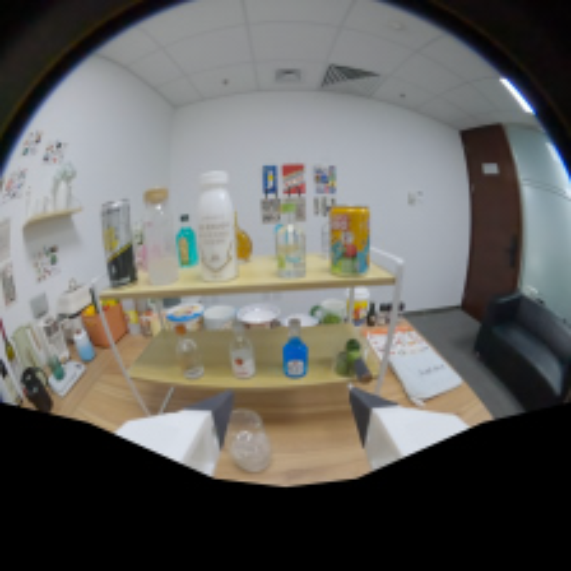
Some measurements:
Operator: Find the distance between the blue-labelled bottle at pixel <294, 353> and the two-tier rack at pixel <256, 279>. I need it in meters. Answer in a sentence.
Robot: The distance of the blue-labelled bottle at pixel <294, 353> from the two-tier rack at pixel <256, 279> is about 0.128 meters.
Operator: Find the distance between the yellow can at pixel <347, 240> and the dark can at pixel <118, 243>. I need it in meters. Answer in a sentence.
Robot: The distance of the yellow can at pixel <347, 240> from the dark can at pixel <118, 243> is about 0.335 meters.
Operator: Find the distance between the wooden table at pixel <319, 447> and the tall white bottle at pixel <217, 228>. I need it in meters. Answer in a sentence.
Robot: The distance of the wooden table at pixel <319, 447> from the tall white bottle at pixel <217, 228> is about 0.425 meters.
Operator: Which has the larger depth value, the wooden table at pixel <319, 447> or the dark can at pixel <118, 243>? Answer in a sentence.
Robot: Between the wooden table at pixel <319, 447> and the dark can at pixel <118, 243>, the more distant from the lens is the wooden table.
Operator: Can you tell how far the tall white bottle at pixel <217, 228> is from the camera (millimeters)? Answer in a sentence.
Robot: Looking through the camera, the tall white bottle at pixel <217, 228> is about 267 millimeters away.
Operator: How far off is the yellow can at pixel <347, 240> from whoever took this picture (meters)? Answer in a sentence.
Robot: In this image, the depth of the yellow can at pixel <347, 240> is roughly 0.267 meters.
